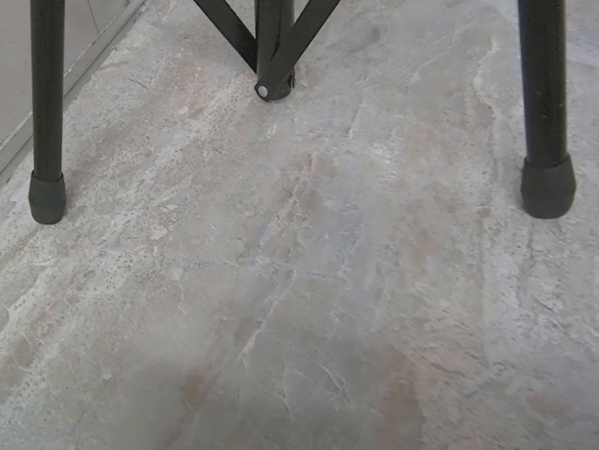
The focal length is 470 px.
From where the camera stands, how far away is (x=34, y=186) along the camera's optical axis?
202 mm

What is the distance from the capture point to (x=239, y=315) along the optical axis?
19.0 cm

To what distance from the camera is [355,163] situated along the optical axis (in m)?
0.241

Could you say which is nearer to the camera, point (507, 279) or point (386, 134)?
point (507, 279)

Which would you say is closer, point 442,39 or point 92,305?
point 92,305

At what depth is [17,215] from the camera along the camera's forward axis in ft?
0.715

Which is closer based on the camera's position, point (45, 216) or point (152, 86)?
point (45, 216)

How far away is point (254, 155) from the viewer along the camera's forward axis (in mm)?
245

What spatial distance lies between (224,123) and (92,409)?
156 mm

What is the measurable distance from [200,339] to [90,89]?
186 mm

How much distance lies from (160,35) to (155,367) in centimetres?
23.3

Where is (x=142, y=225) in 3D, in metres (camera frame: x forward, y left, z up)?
(0.216, 0.078, -0.001)

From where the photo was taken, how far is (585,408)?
0.176 metres

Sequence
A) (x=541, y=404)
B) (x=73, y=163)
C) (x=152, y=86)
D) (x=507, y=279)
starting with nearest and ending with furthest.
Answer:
1. (x=541, y=404)
2. (x=507, y=279)
3. (x=73, y=163)
4. (x=152, y=86)

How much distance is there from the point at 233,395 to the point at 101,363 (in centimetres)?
5.5

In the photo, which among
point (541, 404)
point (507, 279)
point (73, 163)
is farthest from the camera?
point (73, 163)

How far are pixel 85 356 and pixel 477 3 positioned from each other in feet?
1.001

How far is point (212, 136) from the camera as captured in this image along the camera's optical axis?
9.98 inches

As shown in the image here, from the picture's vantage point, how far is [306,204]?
22.4 centimetres

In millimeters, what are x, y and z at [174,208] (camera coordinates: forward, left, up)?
(223, 63, 7)

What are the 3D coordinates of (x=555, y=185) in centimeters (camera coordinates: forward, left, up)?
(21.2, -9.8, 1.5)

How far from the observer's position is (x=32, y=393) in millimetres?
166

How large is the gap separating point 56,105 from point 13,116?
183 millimetres
